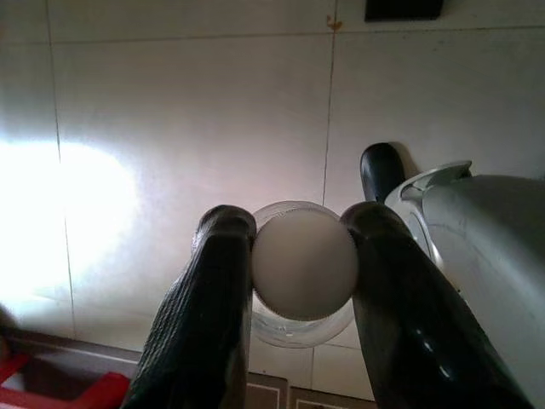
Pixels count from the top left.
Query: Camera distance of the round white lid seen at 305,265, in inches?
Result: It's roughly 3.2 in from the lens.
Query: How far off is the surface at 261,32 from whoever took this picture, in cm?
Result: About 59.6 cm.
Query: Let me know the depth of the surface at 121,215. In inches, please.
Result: Looks like 29.6 in.
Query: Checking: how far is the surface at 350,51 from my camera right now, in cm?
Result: Close to 57.6 cm.
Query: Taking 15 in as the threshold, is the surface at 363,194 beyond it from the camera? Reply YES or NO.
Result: YES
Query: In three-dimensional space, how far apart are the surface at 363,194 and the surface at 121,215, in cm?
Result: About 51.0 cm.
